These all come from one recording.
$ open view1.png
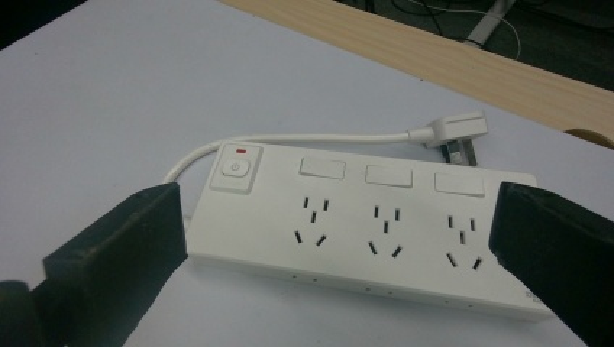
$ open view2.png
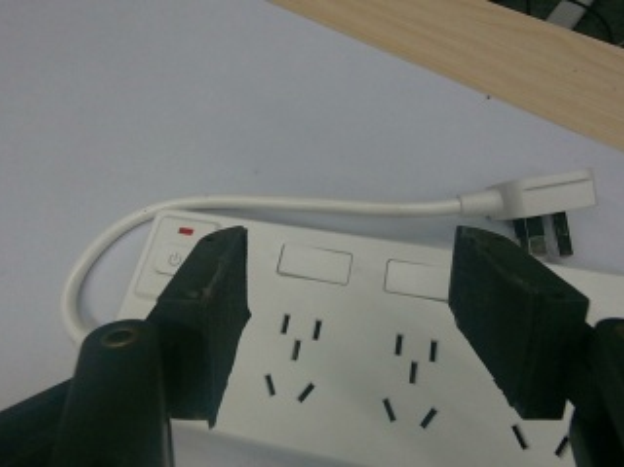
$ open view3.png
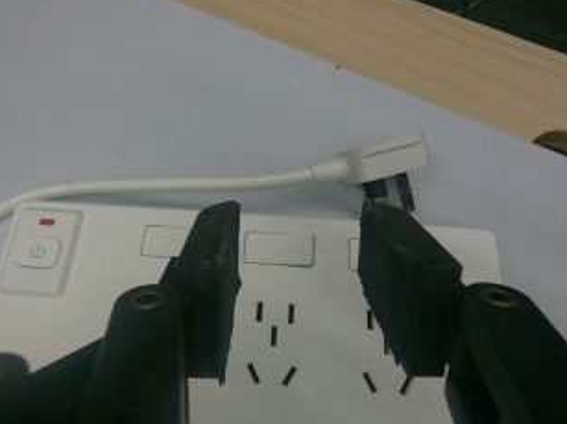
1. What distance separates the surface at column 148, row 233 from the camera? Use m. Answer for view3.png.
0.171
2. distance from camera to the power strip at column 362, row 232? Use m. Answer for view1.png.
0.187
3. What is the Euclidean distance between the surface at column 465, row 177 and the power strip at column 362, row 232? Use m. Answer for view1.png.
0.077
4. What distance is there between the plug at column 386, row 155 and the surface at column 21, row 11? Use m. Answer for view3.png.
0.252
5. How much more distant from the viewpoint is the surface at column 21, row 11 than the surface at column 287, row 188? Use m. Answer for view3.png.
0.045
